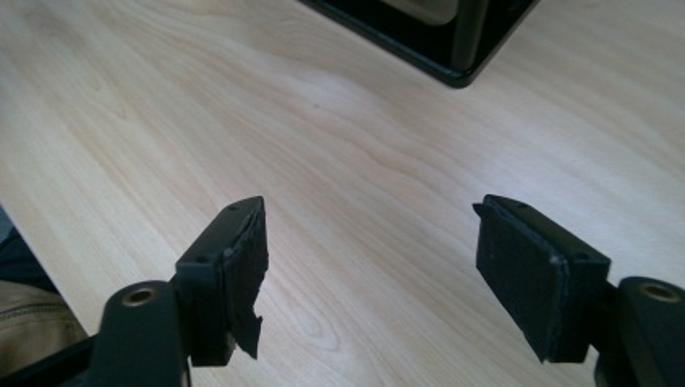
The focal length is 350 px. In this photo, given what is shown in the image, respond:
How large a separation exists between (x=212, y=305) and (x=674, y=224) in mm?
255

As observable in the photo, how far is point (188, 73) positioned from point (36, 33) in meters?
0.20

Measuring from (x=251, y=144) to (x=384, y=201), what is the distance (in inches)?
4.39

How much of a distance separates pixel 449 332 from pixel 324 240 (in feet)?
0.31

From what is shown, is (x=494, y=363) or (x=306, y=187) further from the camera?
(x=306, y=187)

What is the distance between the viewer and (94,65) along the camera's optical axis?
0.33 m

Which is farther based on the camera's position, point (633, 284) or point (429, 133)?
point (429, 133)

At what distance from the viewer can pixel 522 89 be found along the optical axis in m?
0.24

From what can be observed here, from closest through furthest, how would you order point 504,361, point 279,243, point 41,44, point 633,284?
point 633,284 < point 504,361 < point 279,243 < point 41,44

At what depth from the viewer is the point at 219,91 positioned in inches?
11.48

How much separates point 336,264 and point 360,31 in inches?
7.22

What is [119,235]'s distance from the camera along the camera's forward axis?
0.873 ft

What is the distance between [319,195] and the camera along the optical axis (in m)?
0.25

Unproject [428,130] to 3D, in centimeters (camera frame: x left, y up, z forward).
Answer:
(-6.0, 4.4, 24.7)

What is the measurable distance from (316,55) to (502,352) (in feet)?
0.81

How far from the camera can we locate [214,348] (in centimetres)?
7.0

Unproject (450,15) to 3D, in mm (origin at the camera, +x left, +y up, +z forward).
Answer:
(-74, 122, 239)

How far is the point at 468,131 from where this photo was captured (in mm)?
241

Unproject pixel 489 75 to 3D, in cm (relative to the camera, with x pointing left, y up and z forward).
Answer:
(-10.6, 8.5, 25.1)

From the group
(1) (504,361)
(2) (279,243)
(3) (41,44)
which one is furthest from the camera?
(3) (41,44)

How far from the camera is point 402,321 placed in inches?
8.33

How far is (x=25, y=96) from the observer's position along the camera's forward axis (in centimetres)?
33.3
